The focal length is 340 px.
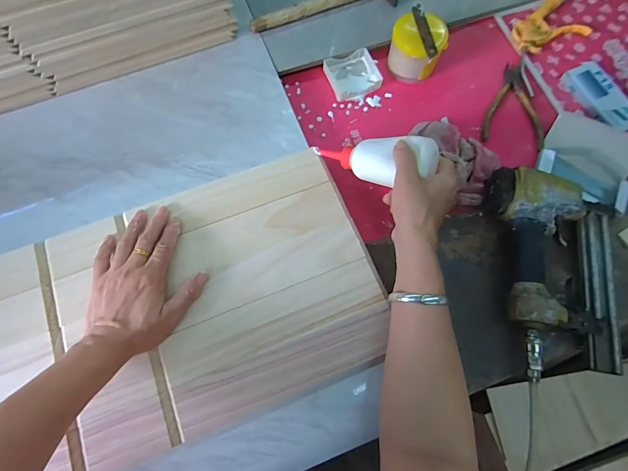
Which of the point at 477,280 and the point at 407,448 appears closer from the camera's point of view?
the point at 407,448

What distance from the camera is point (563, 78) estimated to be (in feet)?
1.808

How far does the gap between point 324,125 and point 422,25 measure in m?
0.203

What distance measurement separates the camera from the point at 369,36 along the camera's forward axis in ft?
1.829

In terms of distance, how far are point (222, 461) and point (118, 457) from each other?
111 millimetres

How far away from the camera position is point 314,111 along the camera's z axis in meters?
0.537

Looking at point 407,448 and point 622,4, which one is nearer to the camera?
point 407,448

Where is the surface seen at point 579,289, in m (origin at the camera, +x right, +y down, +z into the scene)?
(0.329, 0.067, 0.428)

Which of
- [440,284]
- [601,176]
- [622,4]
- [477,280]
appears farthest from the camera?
[622,4]

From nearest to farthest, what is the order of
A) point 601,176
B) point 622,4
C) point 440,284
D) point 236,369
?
point 440,284, point 236,369, point 601,176, point 622,4

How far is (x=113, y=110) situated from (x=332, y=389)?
1.587 ft

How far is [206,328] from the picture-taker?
1.330 feet

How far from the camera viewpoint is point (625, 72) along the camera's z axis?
55.9 cm

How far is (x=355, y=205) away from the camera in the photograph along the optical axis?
482 millimetres

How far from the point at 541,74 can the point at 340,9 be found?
341 millimetres

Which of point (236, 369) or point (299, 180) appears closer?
point (236, 369)

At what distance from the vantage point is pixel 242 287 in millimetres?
424

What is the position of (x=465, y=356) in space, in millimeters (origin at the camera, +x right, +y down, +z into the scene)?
(187, 149, 425)

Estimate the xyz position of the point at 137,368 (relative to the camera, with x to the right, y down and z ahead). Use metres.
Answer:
(-0.200, 0.150, 0.391)

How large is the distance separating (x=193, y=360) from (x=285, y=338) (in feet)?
0.355

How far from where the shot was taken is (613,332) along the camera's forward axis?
0.406 meters

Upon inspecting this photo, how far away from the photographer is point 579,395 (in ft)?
1.790

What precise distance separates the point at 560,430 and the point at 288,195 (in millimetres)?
562
